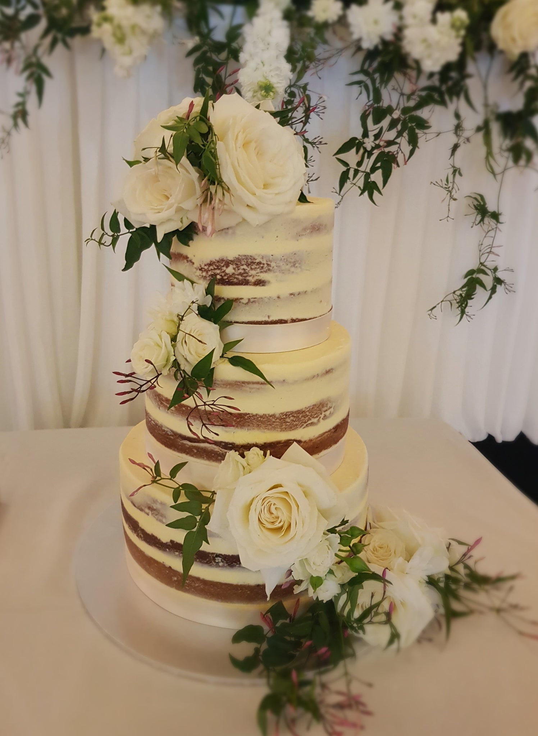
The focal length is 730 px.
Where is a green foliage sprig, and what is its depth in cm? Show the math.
Location: (185, 506)
Edges: (150, 455), (200, 547)
Span in pixels = sqrt((200 - 150)^2 + (547 - 455)^2) = 105 px
Real span: about 10.1 cm
Distance = focal length * real span / span in pixels = 730 * 10.1 / 105 = 70.2 cm
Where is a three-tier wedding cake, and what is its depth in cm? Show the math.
Location: (245, 408)
Edges: (219, 625), (275, 121)
Span in pixels = sqrt((275 - 219)^2 + (625 - 121)^2) = 507 px
Real span: about 49.9 cm
Distance = focal length * real span / span in pixels = 730 * 49.9 / 507 = 71.8 cm
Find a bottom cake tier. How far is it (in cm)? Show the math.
Location: (214, 559)
Edges: (128, 556), (365, 516)
Span in pixels = sqrt((365 - 128)^2 + (556 - 516)^2) = 240 px
Real span: about 25.0 cm
Distance = focal length * real span / span in pixels = 730 * 25.0 / 240 = 76.0 cm
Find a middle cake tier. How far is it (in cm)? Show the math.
Location: (259, 410)
Edges: (146, 442), (348, 383)
Span in pixels = sqrt((348 - 146)^2 + (442 - 383)^2) = 210 px
Real span: about 21.0 cm
Distance = focal length * real span / span in pixels = 730 * 21.0 / 210 = 73.0 cm
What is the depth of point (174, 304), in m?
0.692
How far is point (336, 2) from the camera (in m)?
0.566
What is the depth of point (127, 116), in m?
0.928
